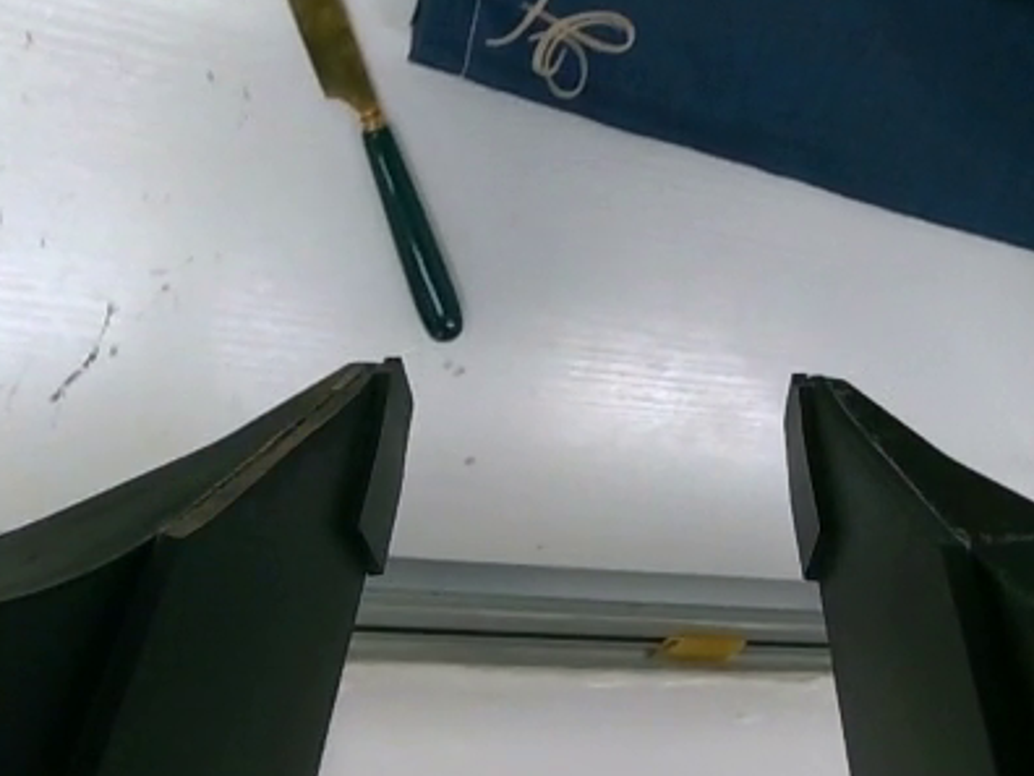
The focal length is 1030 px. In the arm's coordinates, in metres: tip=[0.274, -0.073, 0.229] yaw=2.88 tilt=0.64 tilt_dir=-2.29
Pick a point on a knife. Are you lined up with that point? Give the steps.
Knife: pixel (332, 64)
Going straight down, the gripper lands at: (415, 130)
Gap right in the image ≈ -0.025 m
Gap up in the image ≈ 0.023 m
Image right, in the arm's axes = (cos(yaw), sin(yaw)) = (cos(2.88), sin(2.88)) = (-0.966, 0.259)
Image up, in the arm's axes = (-sin(yaw), cos(yaw)) = (-0.259, -0.966)
Move = gap right * image right + gap up * image up = -0.025 * (-0.966, 0.259) + 0.023 * (-0.259, -0.966) = (0.018, -0.029) m
Goal = tip + move = (0.274, -0.073) + (0.018, -0.029) = (0.292, -0.102) m
Length of the move = sqrt(0.018^2 + (-0.029)^2) = 0.034 m
Lined up (within 0.02 m)? 0.034 >= 0.02, so no
